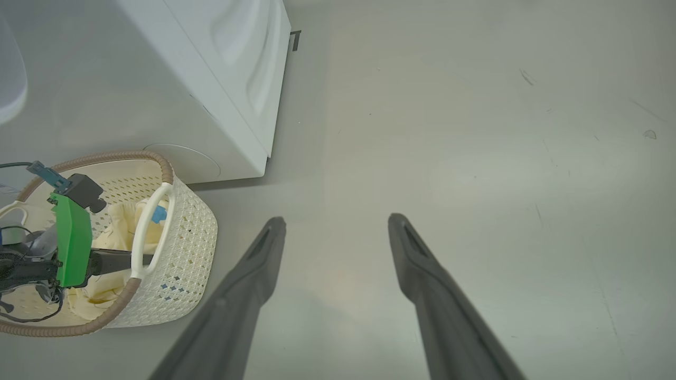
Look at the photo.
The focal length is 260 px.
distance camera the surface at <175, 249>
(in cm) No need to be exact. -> 31
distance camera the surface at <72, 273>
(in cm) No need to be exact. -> 21
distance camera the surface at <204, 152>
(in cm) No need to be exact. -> 37
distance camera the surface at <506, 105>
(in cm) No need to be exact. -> 45
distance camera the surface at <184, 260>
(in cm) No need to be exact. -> 32
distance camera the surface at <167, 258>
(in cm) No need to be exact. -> 30
